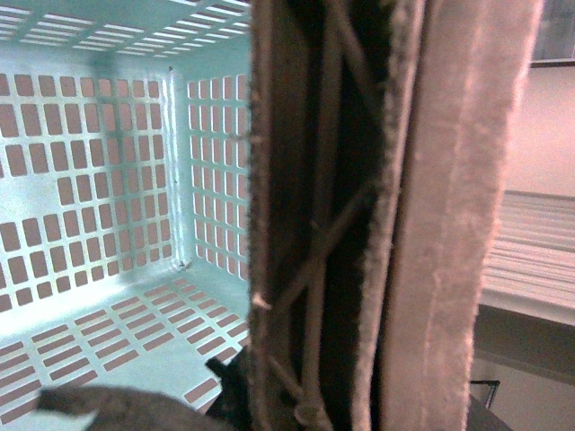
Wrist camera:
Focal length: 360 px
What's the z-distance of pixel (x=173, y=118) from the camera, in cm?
32.7 centimetres
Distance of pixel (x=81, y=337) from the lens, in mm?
287 millimetres
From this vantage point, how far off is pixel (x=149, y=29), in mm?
227 millimetres
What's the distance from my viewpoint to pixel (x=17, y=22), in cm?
19.9 centimetres
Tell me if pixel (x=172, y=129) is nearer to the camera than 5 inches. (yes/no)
no
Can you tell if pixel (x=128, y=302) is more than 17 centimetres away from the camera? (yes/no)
yes
